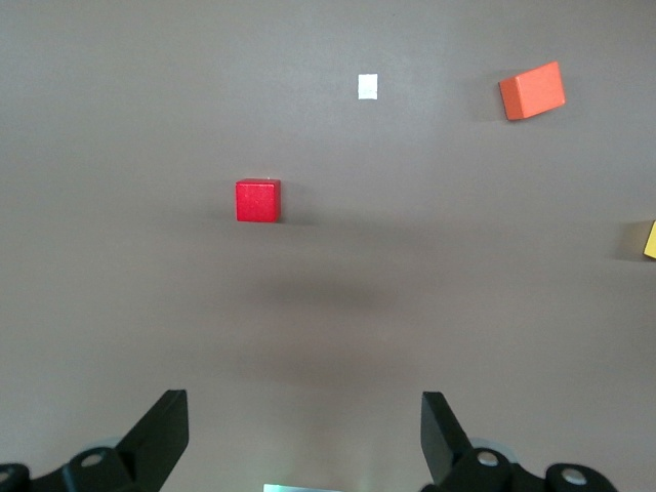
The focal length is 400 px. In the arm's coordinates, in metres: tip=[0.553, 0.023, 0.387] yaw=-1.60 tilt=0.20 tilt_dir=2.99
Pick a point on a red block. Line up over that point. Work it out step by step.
Red block: at (256, 195)
Going straight down, the gripper lands at: (330, 212)
Gap right in the picture ≈ -0.090 m
Gap up in the picture ≈ 0.032 m
Picture right, in the arm's axes = (cos(yaw), sin(yaw)) = (cos(-1.60), sin(-1.60)) = (-0.029, -1.000)
Picture up, in the arm's axes = (-sin(yaw), cos(yaw)) = (1.000, -0.029)
Move = gap right * picture right + gap up * picture up = -0.090 * (-0.029, -1.000) + 0.032 * (1.000, -0.029) = (0.035, 0.089) m
New position = tip + move = (0.553, 0.023) + (0.035, 0.089) = (0.588, 0.112) m
Distance to move = sqrt(0.035^2 + 0.089^2) = 0.096 m
Lined up before the move (within 0.02 m)? 0.096 >= 0.02, so no
